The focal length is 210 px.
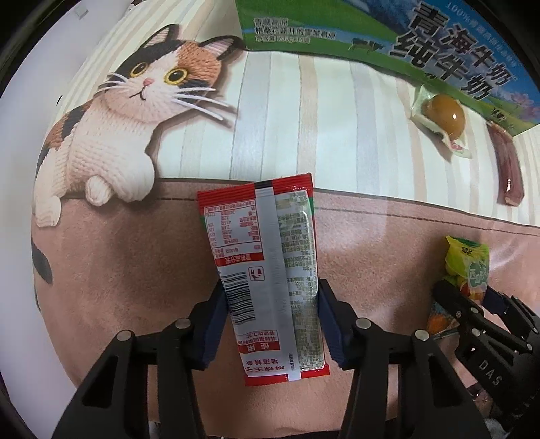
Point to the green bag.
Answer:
[467,260]

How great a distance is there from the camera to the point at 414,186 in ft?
0.403

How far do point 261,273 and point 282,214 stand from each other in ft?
0.098

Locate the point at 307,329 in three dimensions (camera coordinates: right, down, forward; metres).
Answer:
(0.021, 0.055, 0.102)

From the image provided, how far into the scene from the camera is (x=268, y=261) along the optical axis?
0.098m

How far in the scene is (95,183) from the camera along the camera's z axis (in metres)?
0.094

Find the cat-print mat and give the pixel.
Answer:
(135,101)

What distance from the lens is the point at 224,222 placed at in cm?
9.8

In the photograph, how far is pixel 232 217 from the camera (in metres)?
0.098

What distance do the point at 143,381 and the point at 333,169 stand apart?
147 mm

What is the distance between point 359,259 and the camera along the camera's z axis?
0.129m

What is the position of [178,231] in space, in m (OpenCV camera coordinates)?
(-0.059, 0.002, 0.125)

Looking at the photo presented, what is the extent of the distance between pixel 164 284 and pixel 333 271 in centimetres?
11.4

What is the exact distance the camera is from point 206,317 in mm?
76

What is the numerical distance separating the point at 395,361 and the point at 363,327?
2.1 cm

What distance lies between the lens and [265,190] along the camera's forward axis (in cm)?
9.5

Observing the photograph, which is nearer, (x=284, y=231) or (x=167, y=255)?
(x=284, y=231)

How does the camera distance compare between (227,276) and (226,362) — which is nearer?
(227,276)

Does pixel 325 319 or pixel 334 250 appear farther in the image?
pixel 334 250
